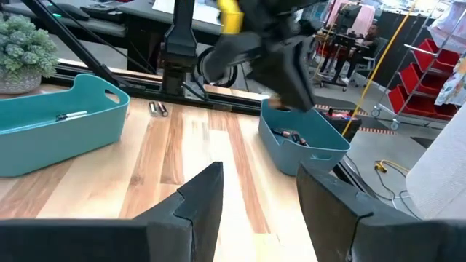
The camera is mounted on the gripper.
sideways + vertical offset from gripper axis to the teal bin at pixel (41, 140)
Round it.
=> 26 cm to the left; 6 cm down
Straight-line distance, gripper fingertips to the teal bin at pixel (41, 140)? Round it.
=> 32 cm
